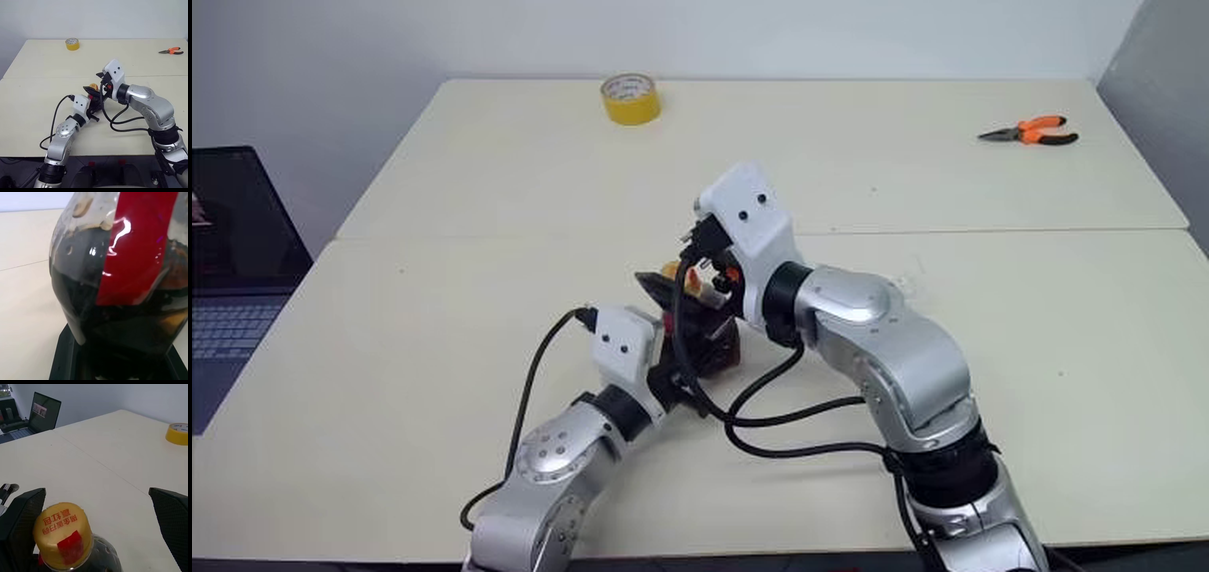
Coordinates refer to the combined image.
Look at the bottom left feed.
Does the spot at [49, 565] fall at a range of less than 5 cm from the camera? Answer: no
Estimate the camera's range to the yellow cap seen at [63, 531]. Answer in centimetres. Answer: I'd estimate 7.1 cm.
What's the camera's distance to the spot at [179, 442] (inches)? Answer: 20.3 in, roughly.
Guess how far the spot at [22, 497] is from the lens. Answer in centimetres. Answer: Approximately 7.1 cm.
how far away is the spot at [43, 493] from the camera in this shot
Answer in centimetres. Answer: Maybe 8.6 cm.
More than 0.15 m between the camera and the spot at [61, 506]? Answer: no
